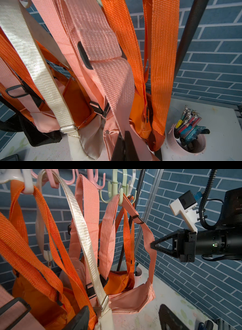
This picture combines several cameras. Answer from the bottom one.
fingertips to the cream fabric bag at (104,320) along approach axis - 8 cm
in-plane offset from the gripper axis to the cream fabric bag at (104,320) - left: 5 cm, down: 16 cm
